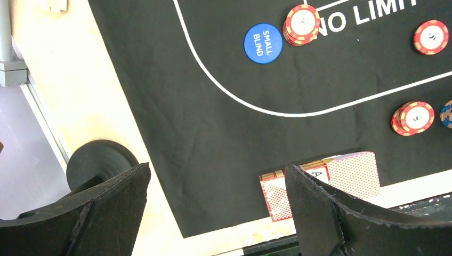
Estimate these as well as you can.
Please work out how wide the blue chip seen at (263, 42) is.
A. 0.048 m
B. 0.132 m
C. 0.080 m
D. 0.029 m
-> A. 0.048 m
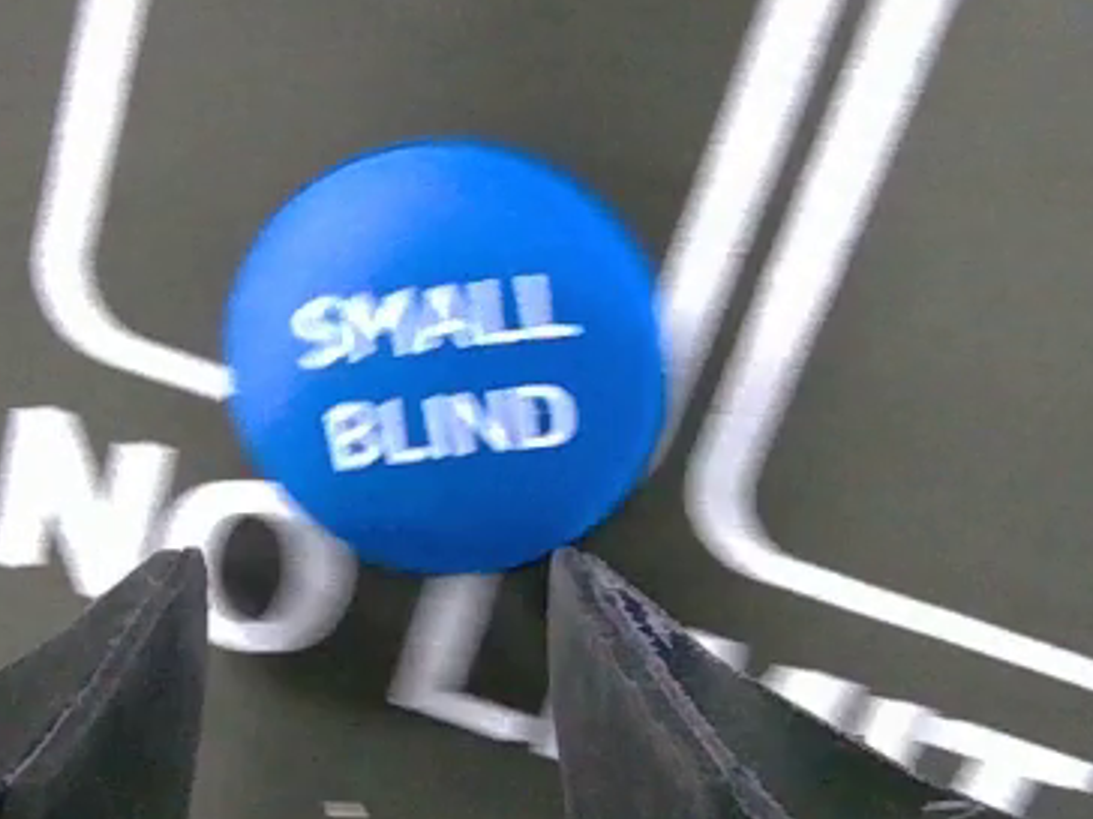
Please work out how wide the blue button seen at (442, 322) is.
A. 0.159 m
B. 0.082 m
C. 0.042 m
D. 0.309 m
-> C. 0.042 m
